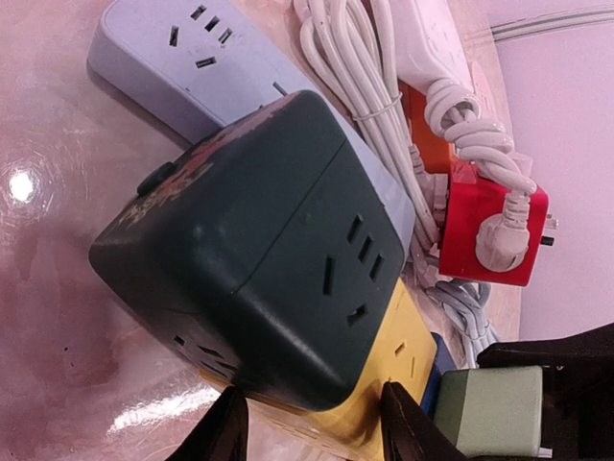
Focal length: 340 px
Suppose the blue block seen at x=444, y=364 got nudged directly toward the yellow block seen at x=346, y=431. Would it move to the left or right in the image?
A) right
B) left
B) left
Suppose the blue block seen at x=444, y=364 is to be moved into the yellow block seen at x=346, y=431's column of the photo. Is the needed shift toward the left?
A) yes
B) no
A) yes
